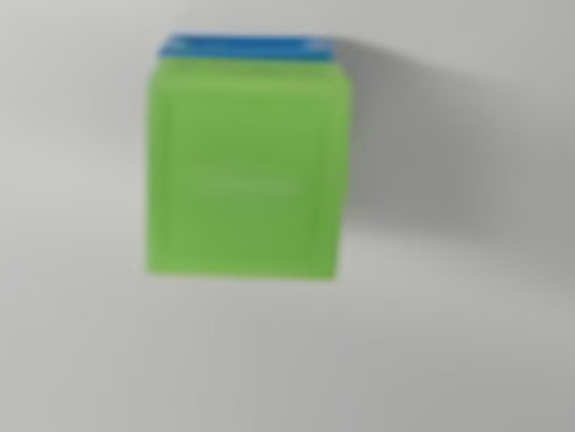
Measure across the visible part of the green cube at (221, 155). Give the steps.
Physical size ≈ 5.3 cm
Opposite edges: (149, 153), (348, 160)
Apparent size = √((348 − 149)² + (160 − 153)²) = 199 px
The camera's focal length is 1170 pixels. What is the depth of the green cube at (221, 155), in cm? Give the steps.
Distance = focal length × physical size / apparent size = 1170 × 5.3 / 199 = 31.2 cm
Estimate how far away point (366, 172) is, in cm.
42.3
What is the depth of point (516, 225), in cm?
42.8
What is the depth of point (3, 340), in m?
0.441
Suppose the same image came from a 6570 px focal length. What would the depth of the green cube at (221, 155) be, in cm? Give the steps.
Distance = focal length × physical size / apparent size = 6570 × 5.3 / 199 = 175.0 cm
